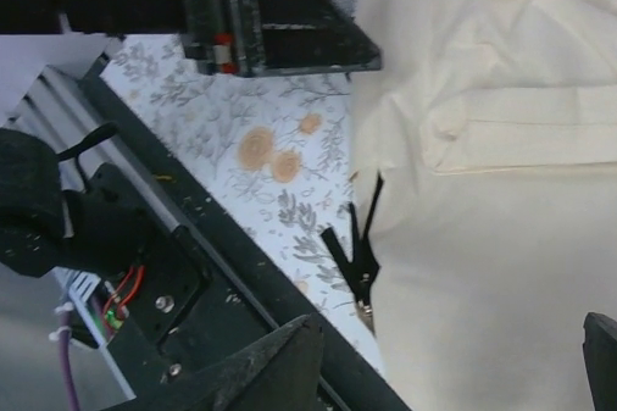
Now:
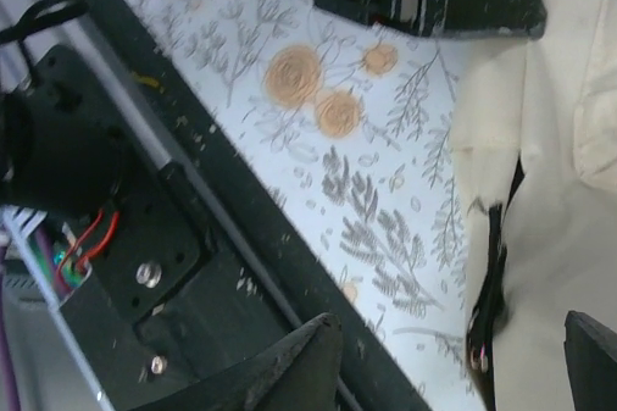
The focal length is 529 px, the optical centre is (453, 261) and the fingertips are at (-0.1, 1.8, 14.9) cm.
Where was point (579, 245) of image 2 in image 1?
[434, 219]
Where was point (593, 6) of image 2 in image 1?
[422, 58]
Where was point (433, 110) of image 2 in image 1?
[346, 149]
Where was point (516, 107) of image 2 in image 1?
[376, 137]
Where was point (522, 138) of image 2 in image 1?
[380, 157]
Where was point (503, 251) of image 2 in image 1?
[364, 233]
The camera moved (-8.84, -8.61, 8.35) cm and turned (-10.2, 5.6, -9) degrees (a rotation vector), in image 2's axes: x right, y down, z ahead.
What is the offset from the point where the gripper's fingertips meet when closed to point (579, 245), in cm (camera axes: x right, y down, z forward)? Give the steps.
Same point in image 1: (434, 219)
Lens distortion: small
Corrected for the turn = (434, 219) rotated by (10.2, -5.6, 9) degrees = (395, 115)
Disparity in x = 395 - 579 = -184 px
Pixels from centre = 395 - 453 = -58 px
Depth = (focal length × move right - pixels from centre × move ahead) / disparity = (529 × (-8.84) - (-58) × 8.35) / (-184) = (-4676.36 - (-484.3)) / (-184) = -4192.06 / (-184) = 22.8 cm
Right of the camera = (x - centre x) × depth / focal length = (579 - 453) × 22.8 / 529 = 5.4 cm
Down from the camera = (y - centre y) × depth / focal length = (245 - 261) × 22.8 / 529 = -0.7 cm
From the fingertips = (right, down, depth) - fingertips = (5.4, -0.7, 22.8) - (-0.1, 1.8, 14.9) = (5.5, -2.5, 7.9) cm
If I closed now, would that point be between the fingertips? no
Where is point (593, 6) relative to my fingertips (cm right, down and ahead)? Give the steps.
Same point in image 1: (422, 58)
Lens distortion: small
Corrected for the turn = (422, 58) rotated by (10.2, -5.6, 9) degrees = (408, -68)
Disparity in x = 408 - 593 = -185 px
Pixels from centre = 408 - 453 = -45 px
Depth = (focal length × move right - pixels from centre × move ahead) / disparity = (529 × (-8.84) - (-45) × 8.35) / (-185) = (-4676.36 - (-375.75)) / (-185) = -4300.61 / (-185) = 23.2 cm
Right of the camera = (x - centre x) × depth / focal length = (593 - 453) × 23.2 / 529 = 6.1 cm
Down from the camera = (y - centre y) × depth / focal length = (6 - 261) × 23.2 / 529 = -11.2 cm
From the fingertips = (right, down, depth) - fingertips = (6.1, -11.2, 23.2) - (-0.1, 1.8, 14.9) = (6.2, -13.0, 8.3) cm
If I closed now, would that point be between the fingertips? no
